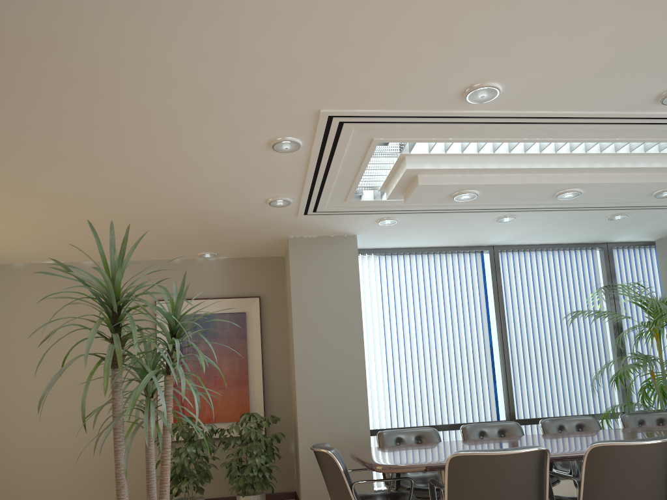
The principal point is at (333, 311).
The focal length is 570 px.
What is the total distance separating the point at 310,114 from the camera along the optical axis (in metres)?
3.72

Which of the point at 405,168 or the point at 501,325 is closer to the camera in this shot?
the point at 405,168

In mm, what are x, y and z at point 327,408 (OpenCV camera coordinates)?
(-61, 1071, 6311)

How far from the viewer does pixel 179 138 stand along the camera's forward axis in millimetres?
3942

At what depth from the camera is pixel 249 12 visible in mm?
2699

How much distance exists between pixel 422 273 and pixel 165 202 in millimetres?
3579

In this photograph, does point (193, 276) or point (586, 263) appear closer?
point (193, 276)

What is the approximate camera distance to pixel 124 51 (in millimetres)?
2934

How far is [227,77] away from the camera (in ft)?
10.6

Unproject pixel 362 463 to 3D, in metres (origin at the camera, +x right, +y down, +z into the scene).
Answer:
(0.22, 1.14, 4.27)

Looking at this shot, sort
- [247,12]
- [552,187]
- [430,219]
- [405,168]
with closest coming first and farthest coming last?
[247,12] < [405,168] < [552,187] < [430,219]

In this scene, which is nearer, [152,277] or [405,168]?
[405,168]

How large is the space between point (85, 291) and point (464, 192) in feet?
15.7

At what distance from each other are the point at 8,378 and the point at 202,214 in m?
3.34

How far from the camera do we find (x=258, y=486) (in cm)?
609

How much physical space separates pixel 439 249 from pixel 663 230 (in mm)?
2821

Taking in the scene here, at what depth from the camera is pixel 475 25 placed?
114 inches

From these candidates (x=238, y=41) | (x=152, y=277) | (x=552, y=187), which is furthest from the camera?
(x=152, y=277)

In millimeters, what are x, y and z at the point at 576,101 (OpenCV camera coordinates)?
(1590, -1372, 3754)

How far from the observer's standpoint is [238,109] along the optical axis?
11.8 feet

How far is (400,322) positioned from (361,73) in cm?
441

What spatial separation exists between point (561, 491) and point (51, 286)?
6.47m

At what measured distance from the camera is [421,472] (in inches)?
217
